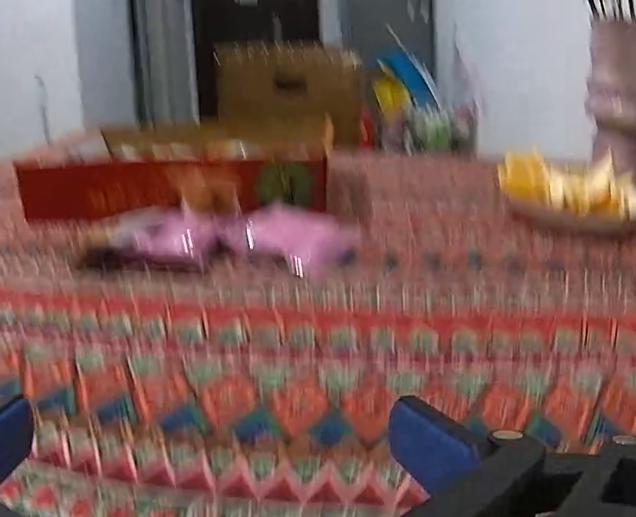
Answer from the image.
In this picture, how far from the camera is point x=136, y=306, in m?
About 0.361m.
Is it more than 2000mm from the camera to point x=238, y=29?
yes
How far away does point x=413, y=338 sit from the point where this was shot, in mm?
It's roughly 329mm from the lens.
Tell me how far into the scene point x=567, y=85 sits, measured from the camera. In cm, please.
Roughly 116.8cm from the viewpoint.
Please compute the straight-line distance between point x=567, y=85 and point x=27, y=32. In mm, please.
~2794mm
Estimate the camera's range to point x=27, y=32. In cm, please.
Its depth is about 261.4cm.
